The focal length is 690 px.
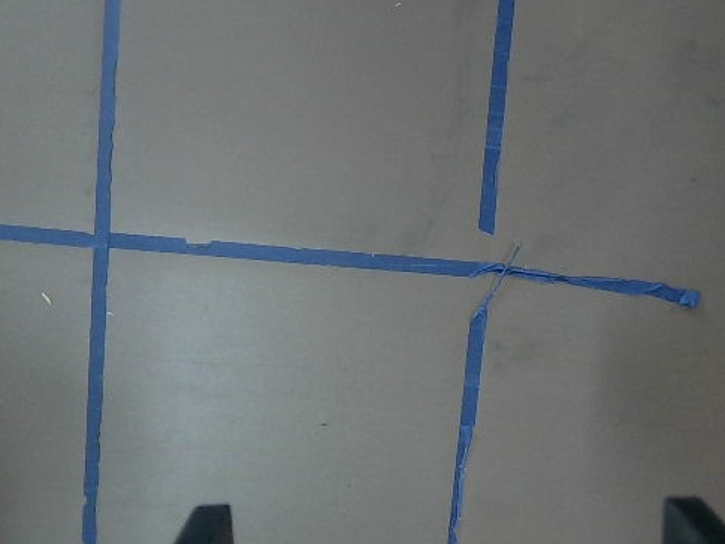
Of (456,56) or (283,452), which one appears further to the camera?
(283,452)

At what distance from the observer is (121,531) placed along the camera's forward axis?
1.544ft

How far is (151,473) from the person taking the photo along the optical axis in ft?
1.525

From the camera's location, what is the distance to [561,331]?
43.3cm

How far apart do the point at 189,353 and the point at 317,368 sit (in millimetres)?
84

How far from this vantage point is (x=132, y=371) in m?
0.459

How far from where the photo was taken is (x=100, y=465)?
0.467 m

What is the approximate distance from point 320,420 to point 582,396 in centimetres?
16.8

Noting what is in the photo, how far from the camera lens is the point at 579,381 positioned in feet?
1.429

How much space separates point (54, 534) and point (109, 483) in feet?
0.176

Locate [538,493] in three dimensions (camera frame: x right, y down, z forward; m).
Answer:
(0.114, 0.143, 0.445)

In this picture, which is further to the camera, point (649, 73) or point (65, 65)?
point (65, 65)

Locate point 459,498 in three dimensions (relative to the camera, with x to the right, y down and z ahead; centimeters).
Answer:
(6.3, 14.7, 45.0)

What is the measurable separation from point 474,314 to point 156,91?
0.800 ft

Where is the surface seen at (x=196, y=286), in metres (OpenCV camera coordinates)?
(-0.106, 0.009, 0.450)

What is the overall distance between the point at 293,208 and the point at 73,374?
18.2 centimetres

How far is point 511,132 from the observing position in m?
0.423

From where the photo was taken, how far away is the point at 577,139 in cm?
42.0

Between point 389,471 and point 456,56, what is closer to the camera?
point 456,56

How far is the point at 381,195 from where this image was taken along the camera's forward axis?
0.434 meters

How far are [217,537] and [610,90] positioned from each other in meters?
0.370
